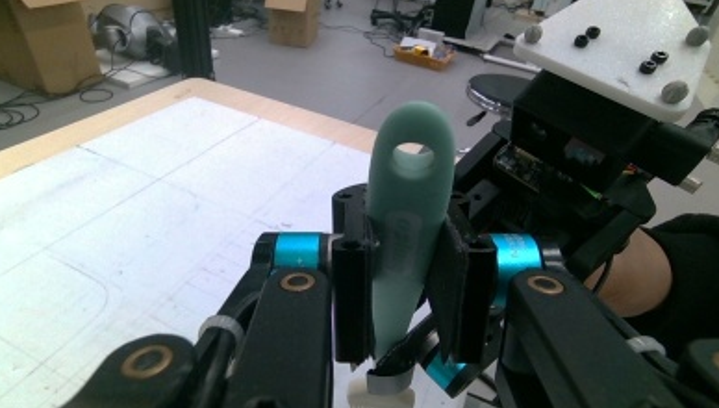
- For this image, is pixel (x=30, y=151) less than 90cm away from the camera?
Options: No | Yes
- Yes
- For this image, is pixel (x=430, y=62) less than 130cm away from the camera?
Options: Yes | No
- No
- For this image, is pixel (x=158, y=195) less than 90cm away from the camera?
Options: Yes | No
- Yes
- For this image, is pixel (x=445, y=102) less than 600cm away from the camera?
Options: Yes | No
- Yes
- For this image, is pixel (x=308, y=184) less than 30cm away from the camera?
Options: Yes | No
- No
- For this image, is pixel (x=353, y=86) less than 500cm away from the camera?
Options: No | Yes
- Yes
